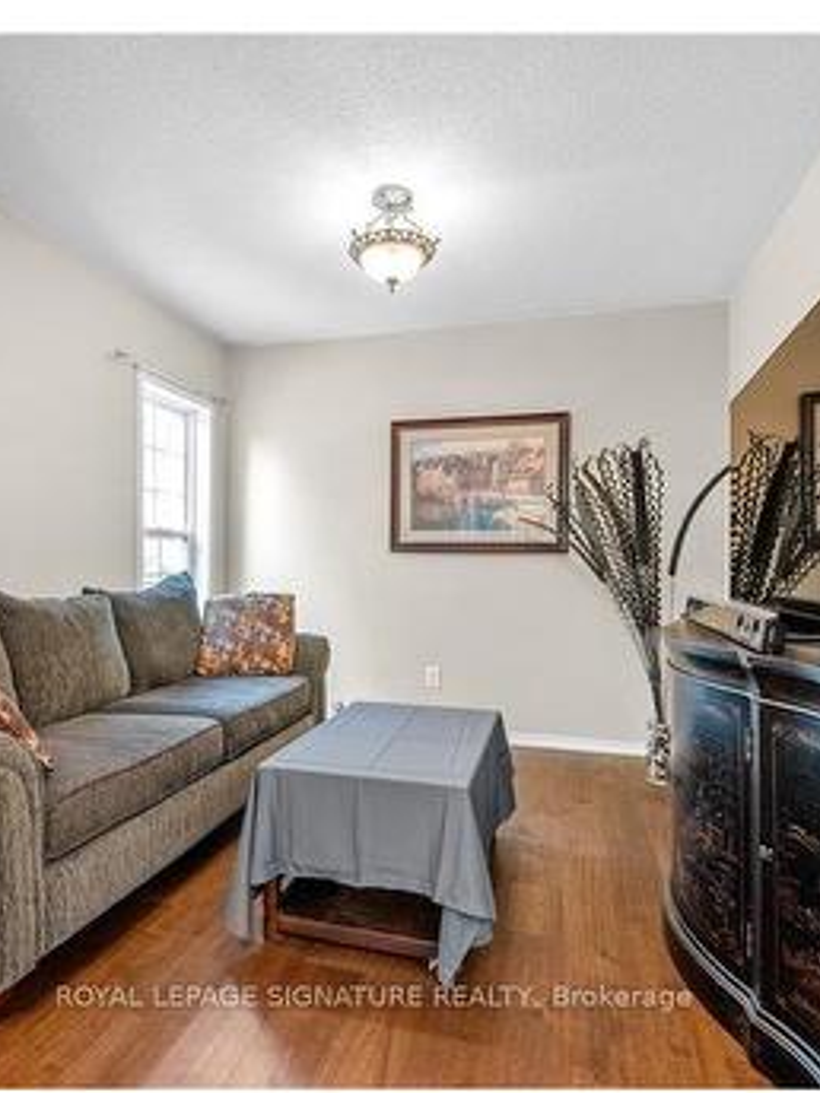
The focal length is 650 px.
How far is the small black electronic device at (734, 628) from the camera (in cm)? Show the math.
Opposite edges: (683, 613), (785, 635)
Real span ≈ 22.3 cm
Span in the image = √((785 - 683)² + (635 - 613)²) = 104 px
Depth = focal length · real span / span in the image = 650 · 22.3 / 104 = 139.4 cm
